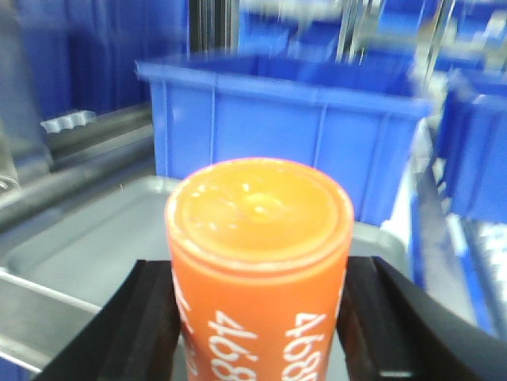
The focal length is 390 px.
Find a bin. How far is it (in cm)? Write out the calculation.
Location: (277, 126)
Endpoints: (151, 89), (410, 149)
Size in pixels = √((410 − 151)² + (149 − 89)²) = 266 px
Physical size ≈ 32.4 cm
Distance from the camera = focal length × physical size ÷ size in pixels = 390 × 32.4 ÷ 266 = 47.5 cm
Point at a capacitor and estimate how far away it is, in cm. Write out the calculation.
Location: (260, 239)
Endpoints: (172, 269), (345, 269)
Size in pixels = 345 − 172 = 173 px
Physical size ≈ 3.9 cm
Distance from the camera = focal length × physical size ÷ size in pixels = 390 × 3.9 ÷ 173 = 8.8 cm
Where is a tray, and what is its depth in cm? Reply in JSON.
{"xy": [78, 239], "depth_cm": 41.8}
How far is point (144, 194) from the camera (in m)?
0.524
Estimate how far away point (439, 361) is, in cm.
7.0
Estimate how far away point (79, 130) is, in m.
0.669
